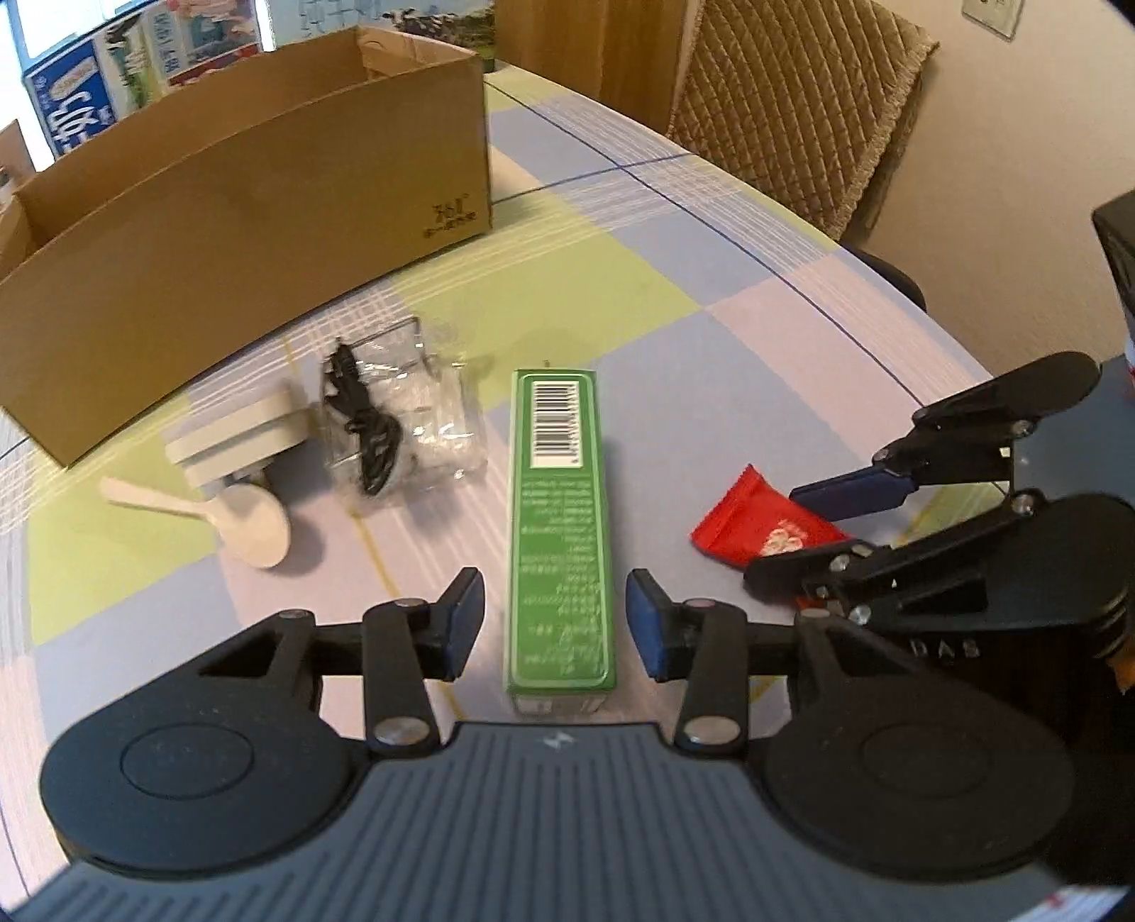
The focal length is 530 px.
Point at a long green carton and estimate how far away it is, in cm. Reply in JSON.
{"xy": [561, 511], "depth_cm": 15.4}
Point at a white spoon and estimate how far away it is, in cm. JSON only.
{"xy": [249, 525], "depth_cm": 20.6}
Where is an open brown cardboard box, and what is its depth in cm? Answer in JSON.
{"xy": [249, 213], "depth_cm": 21.8}
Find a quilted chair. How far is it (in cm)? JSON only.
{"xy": [788, 107], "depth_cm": 65.8}
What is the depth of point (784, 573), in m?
0.177
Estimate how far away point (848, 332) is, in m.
0.297
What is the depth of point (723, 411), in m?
0.258
